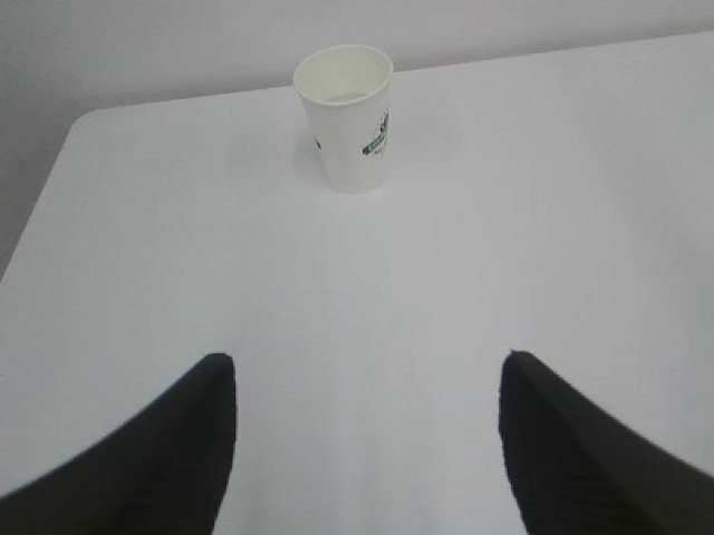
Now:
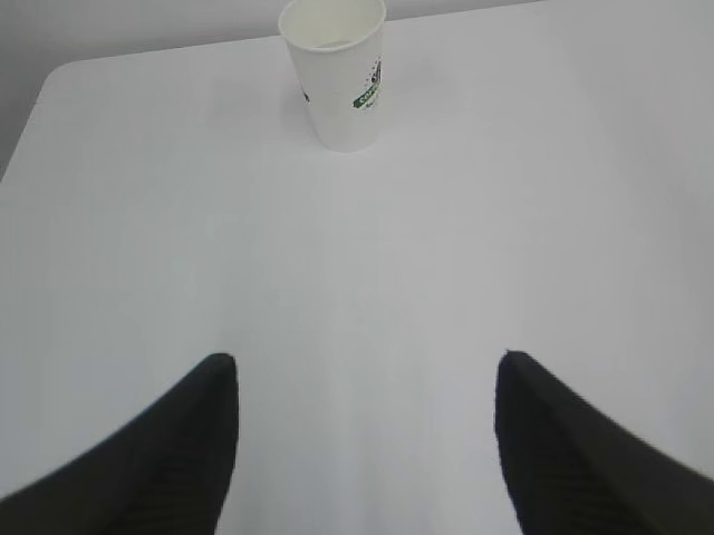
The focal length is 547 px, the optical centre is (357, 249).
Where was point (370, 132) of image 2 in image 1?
[378, 176]
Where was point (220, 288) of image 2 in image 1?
[235, 325]
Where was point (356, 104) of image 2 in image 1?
[365, 151]
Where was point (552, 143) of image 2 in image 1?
[552, 187]
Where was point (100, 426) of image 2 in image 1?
hidden
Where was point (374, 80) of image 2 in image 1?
[382, 130]
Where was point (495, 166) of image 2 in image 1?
[498, 209]
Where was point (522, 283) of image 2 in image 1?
[525, 322]
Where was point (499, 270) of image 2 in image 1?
[502, 309]
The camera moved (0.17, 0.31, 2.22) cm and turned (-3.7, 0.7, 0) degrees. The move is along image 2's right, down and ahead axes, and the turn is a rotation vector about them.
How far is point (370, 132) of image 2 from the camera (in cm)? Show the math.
Same point in image 1: (378, 176)
Lens distortion: small
Corrected for the turn = (378, 176) rotated by (3.7, -0.7, 0) degrees = (371, 140)
Disparity in y = 140 - 132 = 8 px, too small to triangulate
Depth ~ 49.4 cm
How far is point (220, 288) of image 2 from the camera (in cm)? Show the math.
Same point in image 1: (235, 325)
Lens distortion: small
Corrected for the turn = (235, 325) rotated by (3.7, -0.7, 0) degrees = (229, 289)
Disparity in x = 229 - 220 = 9 px, too small to triangulate
Depth ~ 42.2 cm
